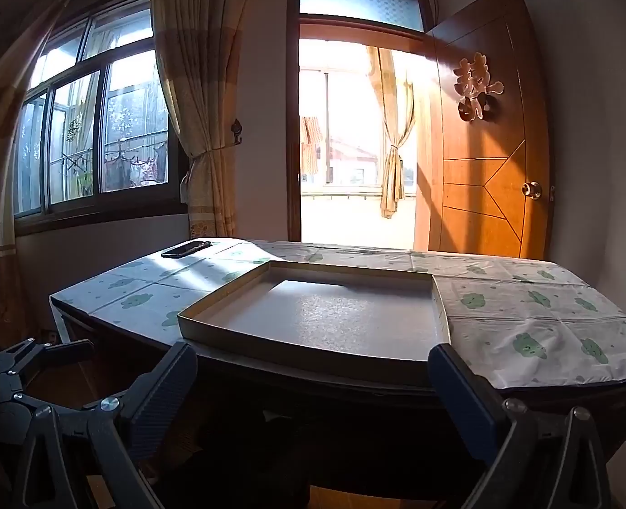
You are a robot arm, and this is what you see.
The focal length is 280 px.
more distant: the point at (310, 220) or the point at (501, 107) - The point at (310, 220).
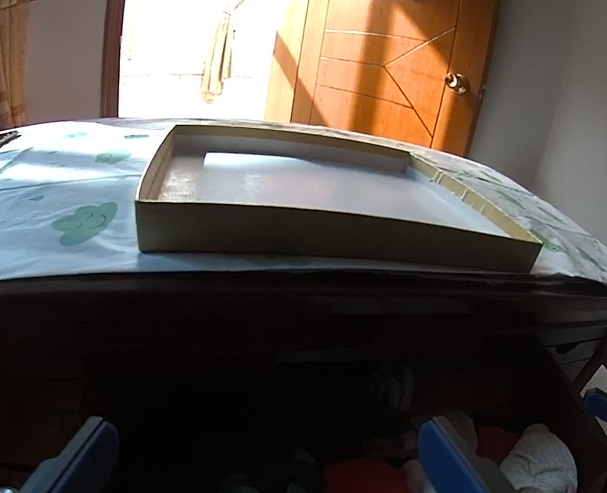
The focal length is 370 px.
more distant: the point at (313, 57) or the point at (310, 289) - The point at (313, 57).
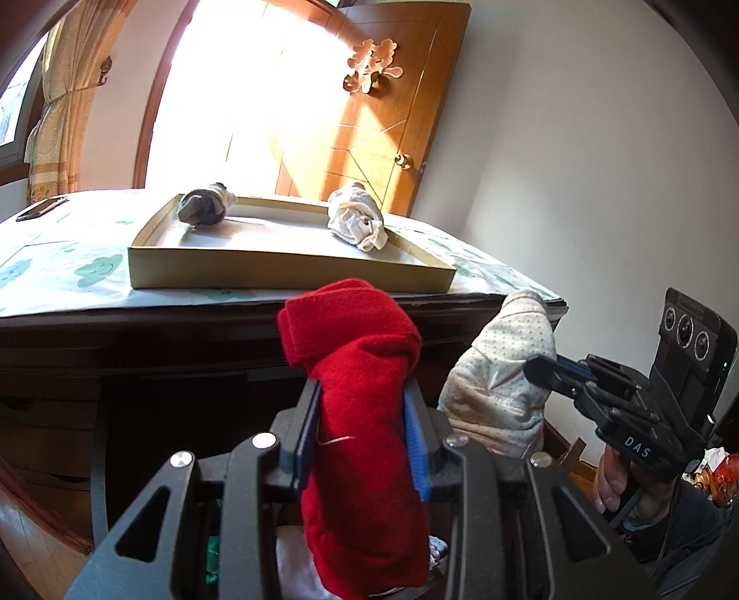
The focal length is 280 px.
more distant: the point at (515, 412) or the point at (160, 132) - The point at (160, 132).
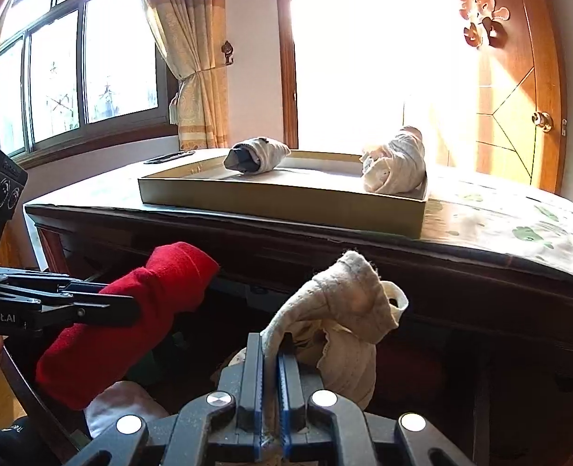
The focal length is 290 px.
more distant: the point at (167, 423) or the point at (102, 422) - The point at (102, 422).
